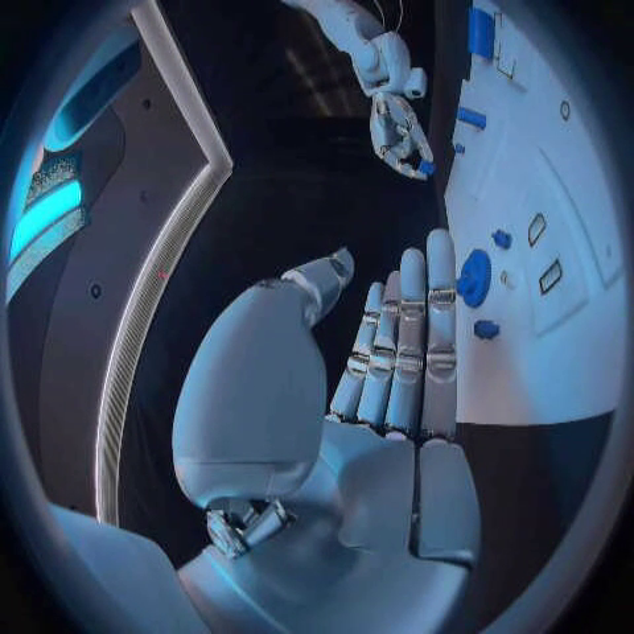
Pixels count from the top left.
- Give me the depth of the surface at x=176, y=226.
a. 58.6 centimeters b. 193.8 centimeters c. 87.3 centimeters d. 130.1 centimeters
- c
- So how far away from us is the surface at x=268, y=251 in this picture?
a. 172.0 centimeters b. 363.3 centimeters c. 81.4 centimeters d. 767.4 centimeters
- c
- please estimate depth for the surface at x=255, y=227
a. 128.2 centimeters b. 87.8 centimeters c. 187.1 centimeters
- b
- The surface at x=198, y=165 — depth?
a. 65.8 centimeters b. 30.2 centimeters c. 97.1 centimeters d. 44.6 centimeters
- c
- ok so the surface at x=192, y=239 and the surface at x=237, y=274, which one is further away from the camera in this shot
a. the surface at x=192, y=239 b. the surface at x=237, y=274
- a
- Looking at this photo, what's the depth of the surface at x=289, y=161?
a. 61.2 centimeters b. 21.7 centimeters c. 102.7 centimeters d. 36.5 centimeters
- c
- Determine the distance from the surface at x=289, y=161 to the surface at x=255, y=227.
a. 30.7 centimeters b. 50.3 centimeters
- b
